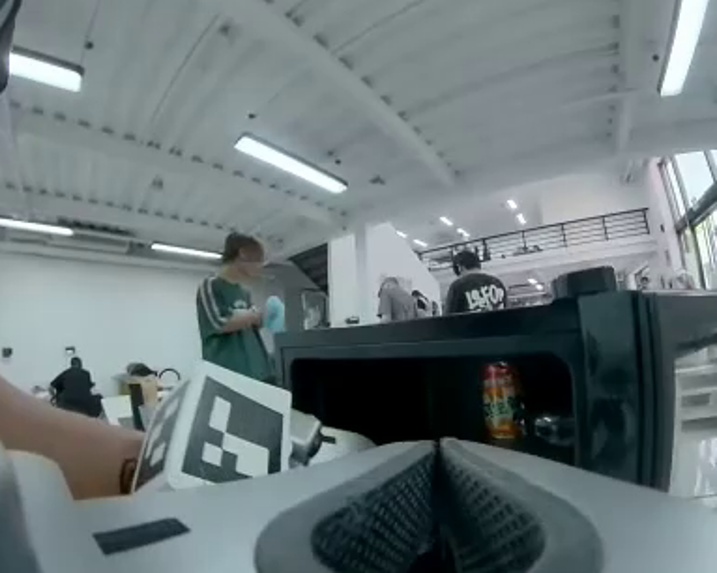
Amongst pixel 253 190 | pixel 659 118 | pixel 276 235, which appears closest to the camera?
pixel 659 118

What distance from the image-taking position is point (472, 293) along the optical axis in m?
1.877

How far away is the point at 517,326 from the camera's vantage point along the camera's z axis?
0.624 ft

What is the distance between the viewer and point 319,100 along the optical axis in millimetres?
2285

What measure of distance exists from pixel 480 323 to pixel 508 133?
3151 mm

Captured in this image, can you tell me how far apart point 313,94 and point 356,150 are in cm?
87.7

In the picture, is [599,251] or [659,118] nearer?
[659,118]

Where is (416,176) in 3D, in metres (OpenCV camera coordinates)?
(0.695, -1.416, 3.466)

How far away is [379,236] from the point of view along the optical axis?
15.750ft

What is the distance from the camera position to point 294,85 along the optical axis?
2111 millimetres

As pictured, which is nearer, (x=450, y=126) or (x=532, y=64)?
(x=532, y=64)

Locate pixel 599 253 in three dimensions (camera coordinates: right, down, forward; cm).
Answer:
(585.7, -90.2, 532.0)

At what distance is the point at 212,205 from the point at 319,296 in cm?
249.2

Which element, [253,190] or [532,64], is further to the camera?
[253,190]

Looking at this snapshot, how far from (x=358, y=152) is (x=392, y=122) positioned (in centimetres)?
72.6

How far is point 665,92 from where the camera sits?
41.98 inches

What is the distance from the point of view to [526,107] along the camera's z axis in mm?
2081

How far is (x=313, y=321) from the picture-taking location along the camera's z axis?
5.453 meters

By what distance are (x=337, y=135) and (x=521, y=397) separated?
2.974 meters

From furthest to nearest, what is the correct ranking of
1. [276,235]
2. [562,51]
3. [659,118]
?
[276,235], [659,118], [562,51]

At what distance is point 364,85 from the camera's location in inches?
80.69

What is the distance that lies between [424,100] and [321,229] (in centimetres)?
296.6

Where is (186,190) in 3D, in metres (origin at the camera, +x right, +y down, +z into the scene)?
(-2.323, -1.254, 3.616)
